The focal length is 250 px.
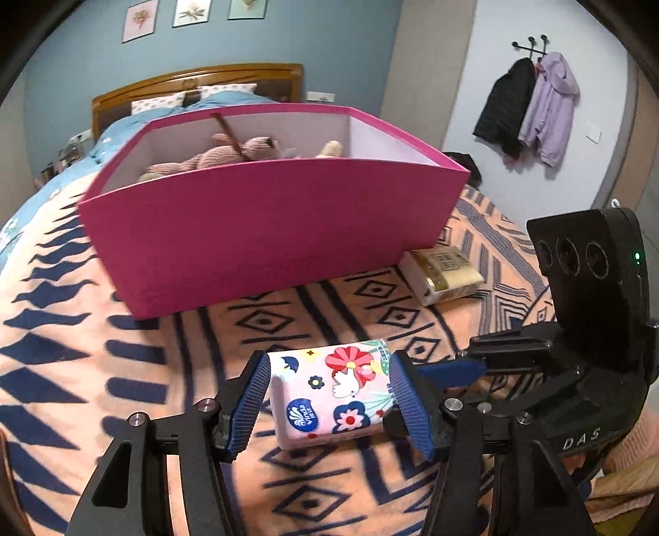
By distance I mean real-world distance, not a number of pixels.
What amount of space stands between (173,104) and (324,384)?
2.017 m

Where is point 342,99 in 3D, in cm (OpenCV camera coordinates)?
(9.8, -170.8, 179.8)

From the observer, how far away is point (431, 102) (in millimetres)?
1426

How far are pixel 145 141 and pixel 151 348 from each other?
238mm

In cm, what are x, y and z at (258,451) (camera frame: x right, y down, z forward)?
(-4.1, 9.0, 11.7)

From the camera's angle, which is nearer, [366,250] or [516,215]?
[366,250]

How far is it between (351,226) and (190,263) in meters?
0.113

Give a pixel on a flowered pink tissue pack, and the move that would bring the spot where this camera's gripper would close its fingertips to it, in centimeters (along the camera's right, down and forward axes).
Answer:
(333,392), offset (0.1, 1.7, -0.6)

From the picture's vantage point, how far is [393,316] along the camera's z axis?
199mm

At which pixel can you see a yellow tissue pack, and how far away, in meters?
[447,274], 0.208 meters

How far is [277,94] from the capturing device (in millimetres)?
1516

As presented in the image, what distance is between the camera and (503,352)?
0.446ft

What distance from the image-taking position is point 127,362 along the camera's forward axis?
13.0 cm

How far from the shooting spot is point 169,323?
0.160 metres

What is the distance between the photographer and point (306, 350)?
0.138 metres

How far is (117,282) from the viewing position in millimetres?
123

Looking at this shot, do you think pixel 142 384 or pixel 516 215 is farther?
pixel 516 215

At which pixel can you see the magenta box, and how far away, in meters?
(263,231), 0.150 meters

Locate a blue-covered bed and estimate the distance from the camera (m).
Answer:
(164, 111), 1.105 m

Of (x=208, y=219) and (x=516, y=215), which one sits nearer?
(x=208, y=219)

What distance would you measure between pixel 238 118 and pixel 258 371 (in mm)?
319
